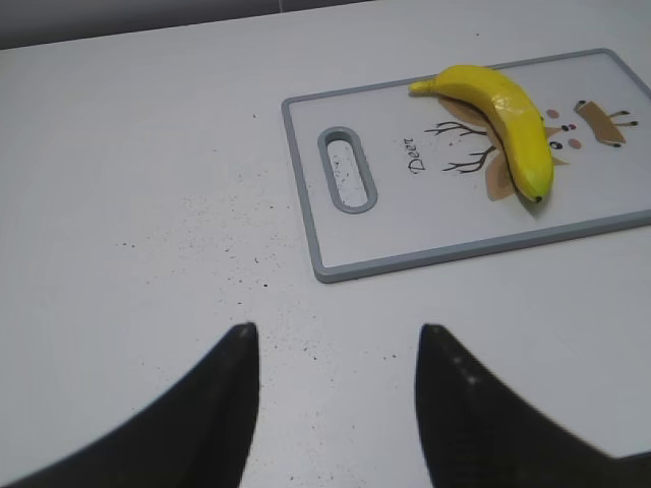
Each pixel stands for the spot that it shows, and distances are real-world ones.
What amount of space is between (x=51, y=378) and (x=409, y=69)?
44.4 cm

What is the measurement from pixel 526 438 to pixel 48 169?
51.5cm

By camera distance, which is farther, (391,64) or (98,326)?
(391,64)

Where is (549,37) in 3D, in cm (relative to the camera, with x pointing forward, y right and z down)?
(57.1, 25.0, -21.8)

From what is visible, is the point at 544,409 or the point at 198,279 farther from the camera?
the point at 198,279

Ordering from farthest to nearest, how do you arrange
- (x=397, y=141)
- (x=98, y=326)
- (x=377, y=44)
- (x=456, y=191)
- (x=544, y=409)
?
(x=377, y=44)
(x=397, y=141)
(x=456, y=191)
(x=98, y=326)
(x=544, y=409)

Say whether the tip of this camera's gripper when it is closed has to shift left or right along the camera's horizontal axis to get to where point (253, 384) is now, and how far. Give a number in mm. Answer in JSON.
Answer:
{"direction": "left", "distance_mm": 21}

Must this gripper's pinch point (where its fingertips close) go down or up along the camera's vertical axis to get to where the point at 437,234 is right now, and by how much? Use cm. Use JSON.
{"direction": "up", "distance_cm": 2.8}

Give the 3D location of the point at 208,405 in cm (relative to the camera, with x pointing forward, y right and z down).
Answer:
(8.4, -2.0, 3.0)

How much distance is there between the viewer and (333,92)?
0.521m

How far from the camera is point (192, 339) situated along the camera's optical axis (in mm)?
367

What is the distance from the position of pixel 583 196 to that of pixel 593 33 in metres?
0.261

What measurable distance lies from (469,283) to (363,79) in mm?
268

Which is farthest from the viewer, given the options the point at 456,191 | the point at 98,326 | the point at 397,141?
the point at 397,141

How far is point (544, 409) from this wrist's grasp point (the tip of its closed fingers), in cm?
26.0

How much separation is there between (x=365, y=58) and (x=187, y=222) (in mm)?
281

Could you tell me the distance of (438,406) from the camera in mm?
105

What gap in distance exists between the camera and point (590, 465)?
66 mm

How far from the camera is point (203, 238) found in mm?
423

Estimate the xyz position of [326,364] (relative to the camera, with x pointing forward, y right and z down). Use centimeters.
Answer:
(35.0, -0.2, 9.5)

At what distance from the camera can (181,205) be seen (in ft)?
1.465

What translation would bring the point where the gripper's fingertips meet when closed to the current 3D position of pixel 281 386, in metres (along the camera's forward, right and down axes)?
(0.222, -0.035, 0.075)

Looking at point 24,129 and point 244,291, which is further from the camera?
point 24,129

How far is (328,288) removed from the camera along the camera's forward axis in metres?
0.388

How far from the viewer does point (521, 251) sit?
399mm

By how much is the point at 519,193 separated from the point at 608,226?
0.236 ft

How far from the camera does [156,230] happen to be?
431 millimetres
